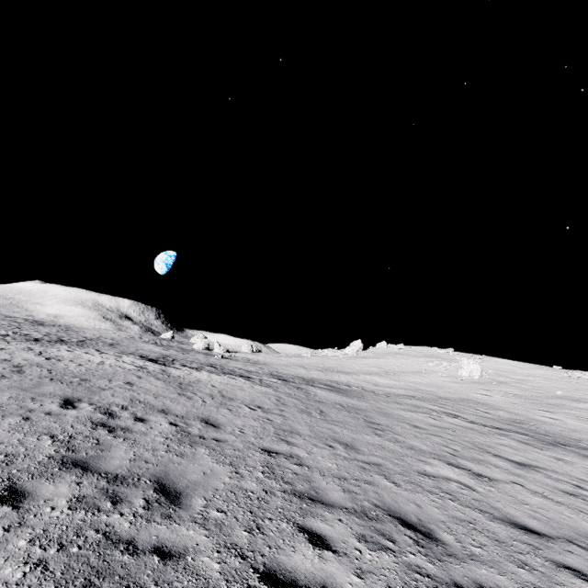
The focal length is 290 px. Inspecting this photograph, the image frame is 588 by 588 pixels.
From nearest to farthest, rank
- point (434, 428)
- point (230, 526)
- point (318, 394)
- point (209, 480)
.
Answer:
point (230, 526)
point (209, 480)
point (434, 428)
point (318, 394)

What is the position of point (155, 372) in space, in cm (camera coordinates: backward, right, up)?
(-1639, -771, -438)

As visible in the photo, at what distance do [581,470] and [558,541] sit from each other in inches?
292

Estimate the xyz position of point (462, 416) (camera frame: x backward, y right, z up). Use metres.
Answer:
(-17.70, 10.15, -7.39)

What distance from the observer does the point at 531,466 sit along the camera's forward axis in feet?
32.6

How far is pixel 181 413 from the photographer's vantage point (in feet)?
30.2

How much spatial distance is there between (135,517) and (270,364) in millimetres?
38852

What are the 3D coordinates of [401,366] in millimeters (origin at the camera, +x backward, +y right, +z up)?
(-43719, 15916, -10725)

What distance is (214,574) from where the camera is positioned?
3.23 meters

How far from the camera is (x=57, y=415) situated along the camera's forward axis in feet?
23.4

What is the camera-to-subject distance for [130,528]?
3.71 metres

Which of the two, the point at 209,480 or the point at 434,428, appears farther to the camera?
the point at 434,428

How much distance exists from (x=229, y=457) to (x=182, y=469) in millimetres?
1239

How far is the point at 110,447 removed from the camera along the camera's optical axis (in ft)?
19.4

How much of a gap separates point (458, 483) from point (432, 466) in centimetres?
99

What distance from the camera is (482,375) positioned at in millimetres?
36594

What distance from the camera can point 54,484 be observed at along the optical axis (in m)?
4.34

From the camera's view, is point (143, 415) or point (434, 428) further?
point (434, 428)

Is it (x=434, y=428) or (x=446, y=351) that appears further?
(x=446, y=351)

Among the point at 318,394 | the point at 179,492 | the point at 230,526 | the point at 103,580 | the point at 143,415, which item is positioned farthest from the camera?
the point at 318,394

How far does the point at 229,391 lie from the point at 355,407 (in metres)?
6.71

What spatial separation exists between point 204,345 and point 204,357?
19.4 m

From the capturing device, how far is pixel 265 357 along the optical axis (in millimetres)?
52812
